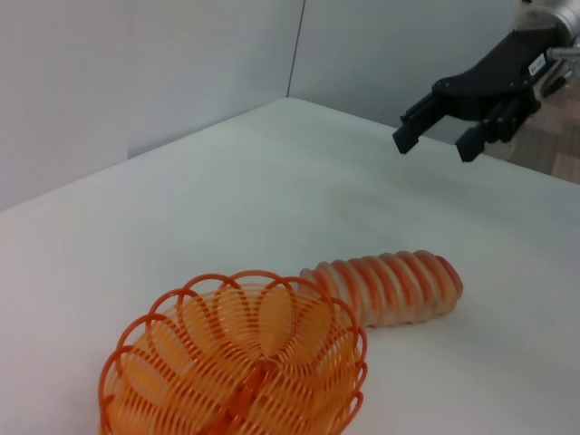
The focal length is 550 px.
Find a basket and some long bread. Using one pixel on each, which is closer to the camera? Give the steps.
Basket: at (240, 363), depth ≈ 34.6 cm
Long bread: at (390, 285), depth ≈ 40.1 cm
Comparison: 34.6 < 40.1
Answer: basket
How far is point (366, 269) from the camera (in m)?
0.408
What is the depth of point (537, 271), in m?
0.528
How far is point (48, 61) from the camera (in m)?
0.456
